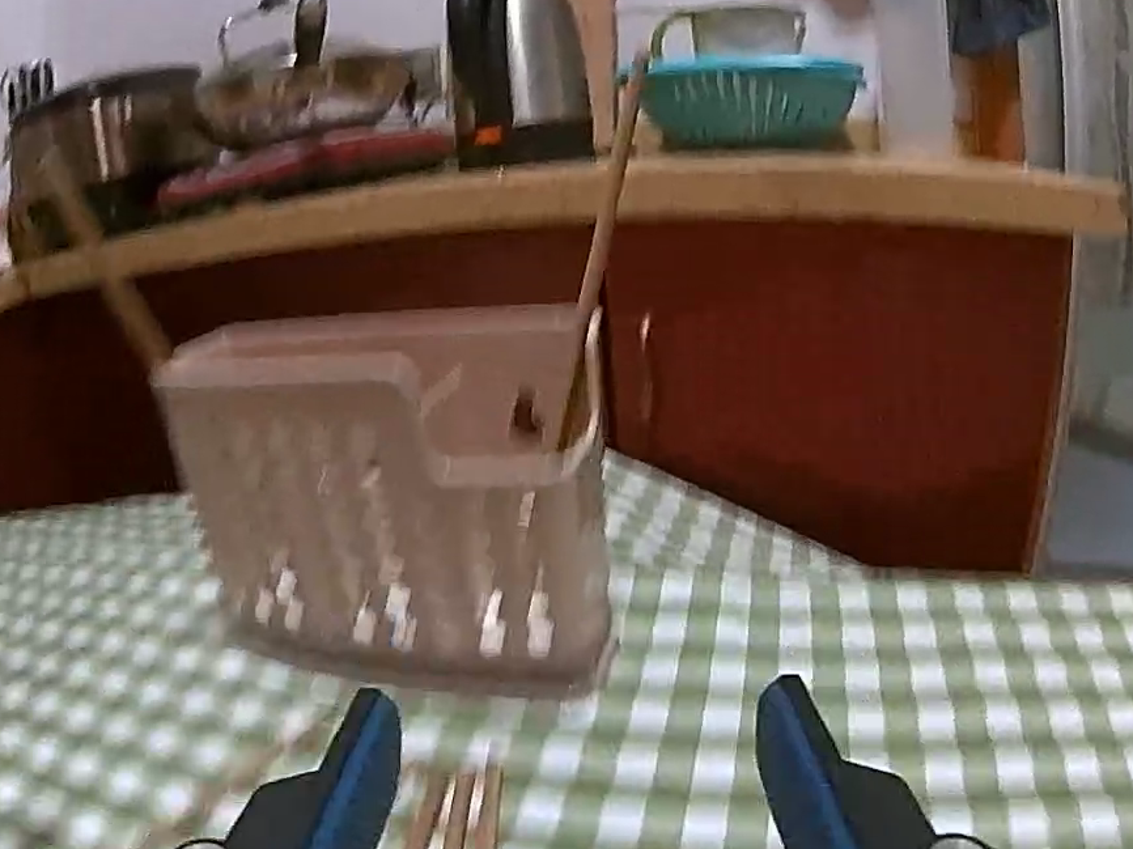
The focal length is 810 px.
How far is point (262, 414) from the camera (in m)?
0.289
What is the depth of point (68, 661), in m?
0.366
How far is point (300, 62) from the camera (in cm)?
71.7
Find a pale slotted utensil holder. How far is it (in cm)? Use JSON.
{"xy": [400, 526], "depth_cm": 29.5}
